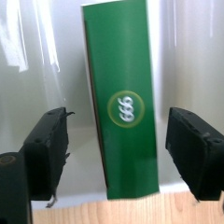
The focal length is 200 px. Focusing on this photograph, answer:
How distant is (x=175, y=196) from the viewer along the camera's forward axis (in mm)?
272

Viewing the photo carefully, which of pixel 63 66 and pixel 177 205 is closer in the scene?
pixel 63 66

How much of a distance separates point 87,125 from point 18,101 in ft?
0.267

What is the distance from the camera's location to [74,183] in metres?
0.256

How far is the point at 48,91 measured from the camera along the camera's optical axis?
0.734 feet

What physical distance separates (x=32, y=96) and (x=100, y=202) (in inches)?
6.32

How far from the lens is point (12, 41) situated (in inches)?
8.17

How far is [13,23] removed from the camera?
0.206 m

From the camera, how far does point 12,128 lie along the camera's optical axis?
0.210m

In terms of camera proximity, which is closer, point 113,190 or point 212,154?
point 212,154

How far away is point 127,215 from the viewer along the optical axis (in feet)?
0.891

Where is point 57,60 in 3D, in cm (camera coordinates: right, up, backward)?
(-6.1, 5.7, -22.2)

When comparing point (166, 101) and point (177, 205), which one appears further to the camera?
point (177, 205)

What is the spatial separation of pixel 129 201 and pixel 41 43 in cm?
22.2

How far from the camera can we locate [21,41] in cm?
21.0

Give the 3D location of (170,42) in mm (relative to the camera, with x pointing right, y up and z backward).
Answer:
(64, 76, -226)

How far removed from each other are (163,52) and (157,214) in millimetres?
209
